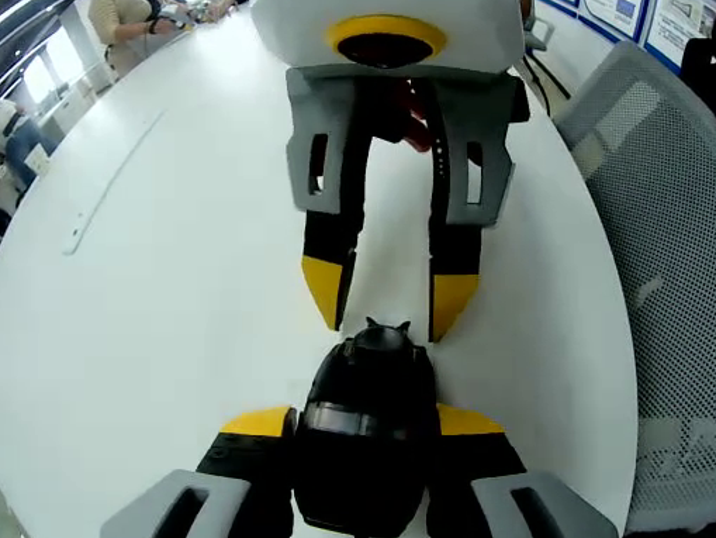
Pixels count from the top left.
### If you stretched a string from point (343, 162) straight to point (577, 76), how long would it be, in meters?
2.299 m

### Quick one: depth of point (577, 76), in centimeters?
130.7 cm

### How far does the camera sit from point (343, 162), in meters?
0.114 m

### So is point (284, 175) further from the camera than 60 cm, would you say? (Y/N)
N

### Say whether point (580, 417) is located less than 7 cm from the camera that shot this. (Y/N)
N

